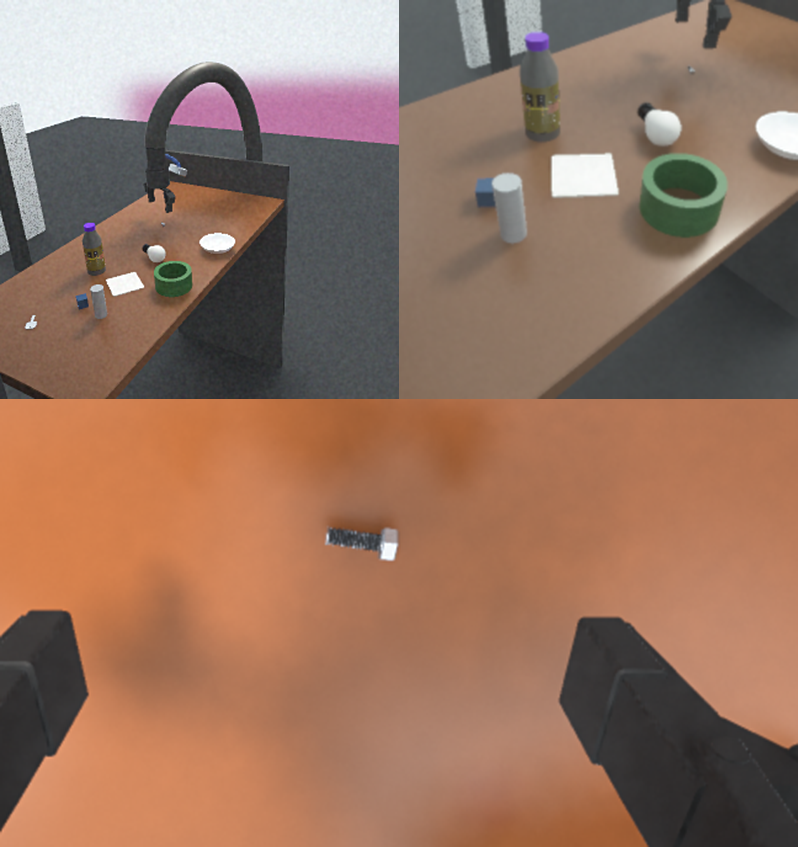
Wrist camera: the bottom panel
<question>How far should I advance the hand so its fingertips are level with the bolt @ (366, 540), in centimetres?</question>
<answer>6.0 cm</answer>
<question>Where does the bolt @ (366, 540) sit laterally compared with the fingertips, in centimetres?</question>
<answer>right 1.3 cm</answer>
